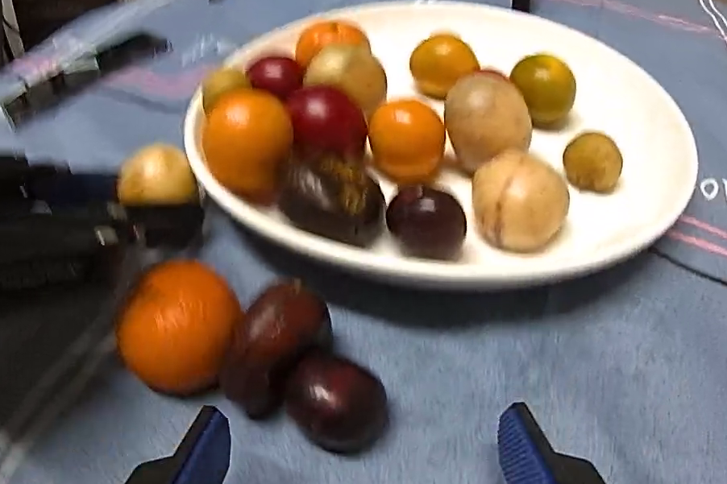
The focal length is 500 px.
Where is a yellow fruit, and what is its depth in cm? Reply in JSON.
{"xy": [156, 176], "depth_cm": 18.7}
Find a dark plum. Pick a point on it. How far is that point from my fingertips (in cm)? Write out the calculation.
Where the fingertips would meet: pixel (371, 422), depth ≈ 12.9 cm
Dark plum: pixel (335, 403), depth ≈ 13.3 cm
Ahead = object depth - fingertip depth = 13.3 - 12.9 = 0.4 cm
Right of the fingertips ≈ -1.0 cm
Down from the fingertips ≈ -0.4 cm
Distance = √(ahead² + right² + down²) = √(0.4² + (-1.0)² + (-0.4)²) = 1.1 cm
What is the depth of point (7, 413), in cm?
15.4
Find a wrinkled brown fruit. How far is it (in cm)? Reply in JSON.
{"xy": [277, 345], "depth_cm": 13.6}
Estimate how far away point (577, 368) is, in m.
0.158
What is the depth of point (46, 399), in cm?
16.0
